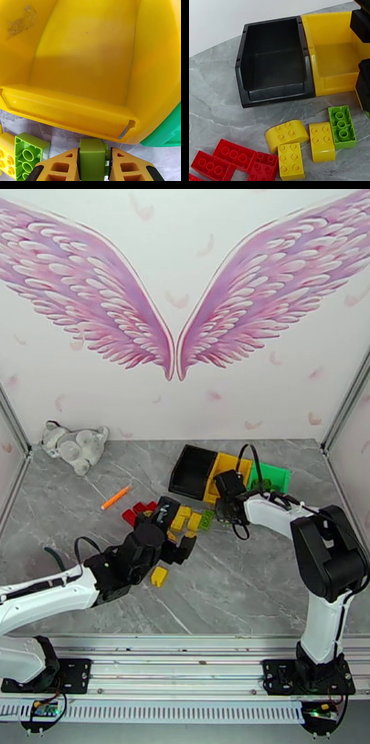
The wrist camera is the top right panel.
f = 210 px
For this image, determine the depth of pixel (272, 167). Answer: 0.269 m
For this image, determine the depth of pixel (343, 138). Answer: 0.280 m
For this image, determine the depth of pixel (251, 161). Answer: 0.276 m
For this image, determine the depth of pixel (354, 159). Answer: 0.274 m
